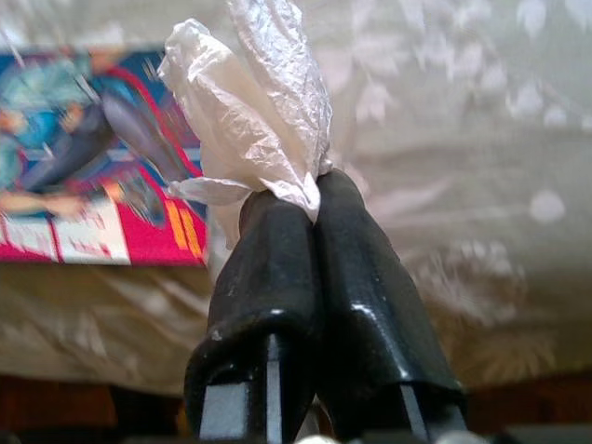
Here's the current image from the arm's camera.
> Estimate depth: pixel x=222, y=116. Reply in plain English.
Looking through the camera, pixel x=222, y=116 is about 8.6 centimetres away.
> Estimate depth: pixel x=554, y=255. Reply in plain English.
Looking through the camera, pixel x=554, y=255 is about 25.7 centimetres away.
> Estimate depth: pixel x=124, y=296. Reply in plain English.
Looking through the camera, pixel x=124, y=296 is about 25.9 centimetres away.
